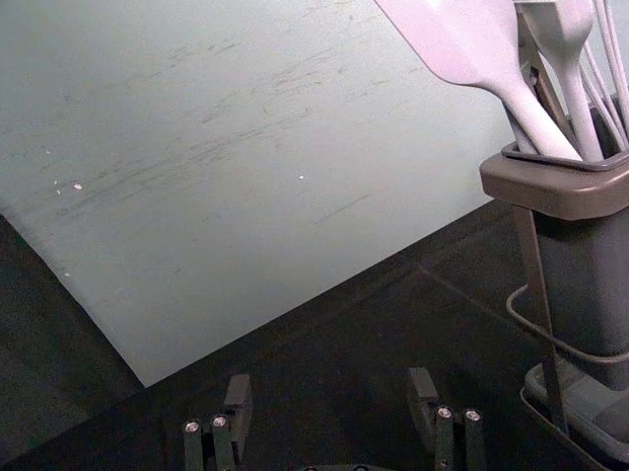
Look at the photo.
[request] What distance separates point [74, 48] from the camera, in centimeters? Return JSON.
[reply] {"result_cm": 55.3}
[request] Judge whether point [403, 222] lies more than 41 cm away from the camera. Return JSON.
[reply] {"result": true}
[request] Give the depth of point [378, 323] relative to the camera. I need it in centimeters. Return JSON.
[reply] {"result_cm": 38.8}
